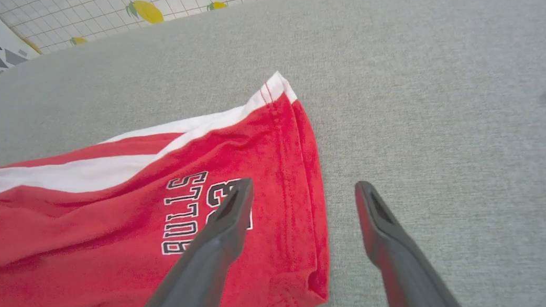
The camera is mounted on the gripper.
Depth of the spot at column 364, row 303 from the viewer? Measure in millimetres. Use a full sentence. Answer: The distance from the camera to the spot at column 364, row 303 is 132 mm.
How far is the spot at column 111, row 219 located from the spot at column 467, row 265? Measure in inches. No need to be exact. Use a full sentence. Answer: The real-world distance between the spot at column 111, row 219 and the spot at column 467, row 265 is approximately 9 in.
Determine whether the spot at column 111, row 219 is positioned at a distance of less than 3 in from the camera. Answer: No.
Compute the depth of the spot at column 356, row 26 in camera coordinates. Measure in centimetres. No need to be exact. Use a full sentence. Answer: Along the camera's viewing axis, the spot at column 356, row 26 is 26 cm out.
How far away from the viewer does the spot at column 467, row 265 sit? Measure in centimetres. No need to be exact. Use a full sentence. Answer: The spot at column 467, row 265 appears at a camera distance of 12 cm.
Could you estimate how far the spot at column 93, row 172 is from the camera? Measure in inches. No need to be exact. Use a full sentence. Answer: From the viewpoint of this photo, the spot at column 93, row 172 is 9 in away.
